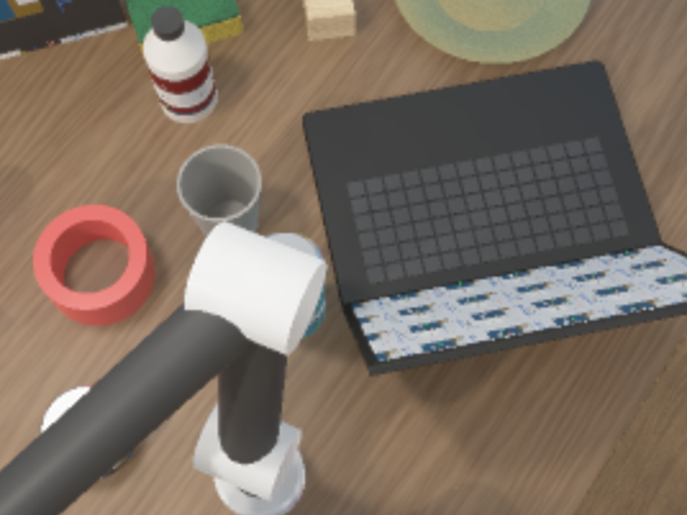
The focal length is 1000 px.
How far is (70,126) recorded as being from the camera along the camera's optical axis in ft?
3.470

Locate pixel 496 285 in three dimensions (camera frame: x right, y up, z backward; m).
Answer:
(0.144, -0.027, -0.939)

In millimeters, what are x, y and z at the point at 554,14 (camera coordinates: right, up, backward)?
(228, 261, -1096)

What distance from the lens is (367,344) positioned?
2.725 ft

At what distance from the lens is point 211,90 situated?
3.406ft

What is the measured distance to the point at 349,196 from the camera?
101.2 centimetres

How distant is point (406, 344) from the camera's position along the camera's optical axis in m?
0.812

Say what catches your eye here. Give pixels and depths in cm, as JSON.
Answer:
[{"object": "cup", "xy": [221, 188], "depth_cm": 99.8}, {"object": "block", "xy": [329, 11], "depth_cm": 106.2}, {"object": "laptop", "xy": [496, 221], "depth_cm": 100.0}]

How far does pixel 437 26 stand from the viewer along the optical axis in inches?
42.88

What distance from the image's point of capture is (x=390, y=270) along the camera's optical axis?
981 millimetres

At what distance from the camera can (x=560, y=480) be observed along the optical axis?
91.5 centimetres
